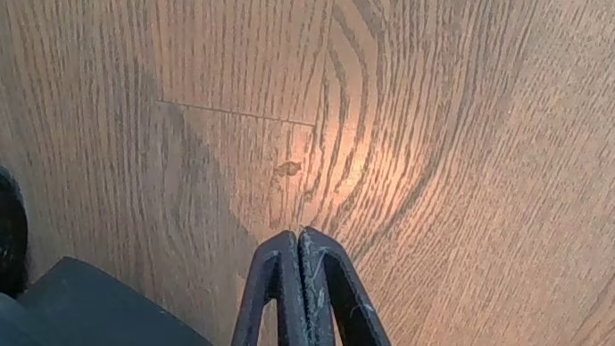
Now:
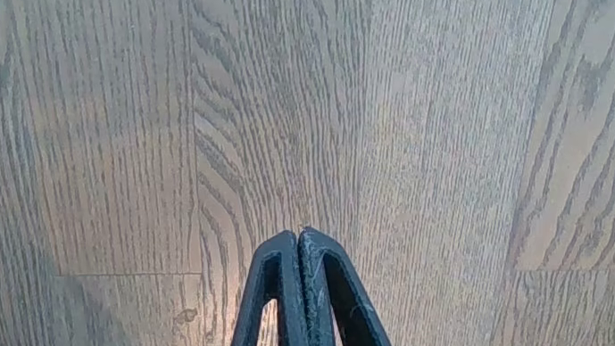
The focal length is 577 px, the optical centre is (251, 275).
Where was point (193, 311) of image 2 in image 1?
[296, 165]
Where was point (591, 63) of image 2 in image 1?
out of view
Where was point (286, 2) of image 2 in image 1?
out of view
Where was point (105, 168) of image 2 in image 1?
out of view
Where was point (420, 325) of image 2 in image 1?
[546, 229]
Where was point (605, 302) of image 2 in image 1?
out of view
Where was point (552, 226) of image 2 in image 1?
out of view
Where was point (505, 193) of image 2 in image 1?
out of view
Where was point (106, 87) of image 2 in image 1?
out of view
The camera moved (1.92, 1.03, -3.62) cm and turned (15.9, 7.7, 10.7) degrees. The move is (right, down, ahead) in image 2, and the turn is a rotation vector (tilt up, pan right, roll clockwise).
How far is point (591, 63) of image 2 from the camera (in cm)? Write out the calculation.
Same point in image 1: out of view, so can't triangulate
Estimated depth ≈ 40.1 cm
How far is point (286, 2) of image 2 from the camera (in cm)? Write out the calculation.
Same point in image 1: out of view, so can't triangulate
Estimated depth ≈ 38.8 cm
